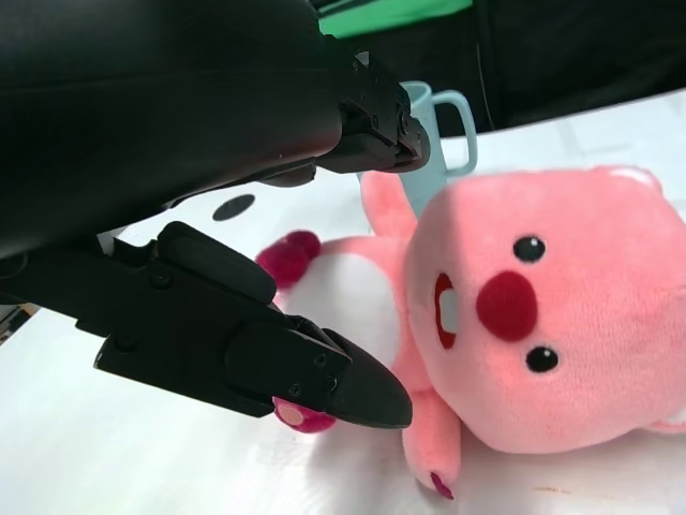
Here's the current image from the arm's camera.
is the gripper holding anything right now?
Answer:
No, the jaws are open and nothing is gripped between them.
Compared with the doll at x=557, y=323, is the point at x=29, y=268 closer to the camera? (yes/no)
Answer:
yes
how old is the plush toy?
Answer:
Can't tell its age from the photo.
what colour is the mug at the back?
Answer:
light blue
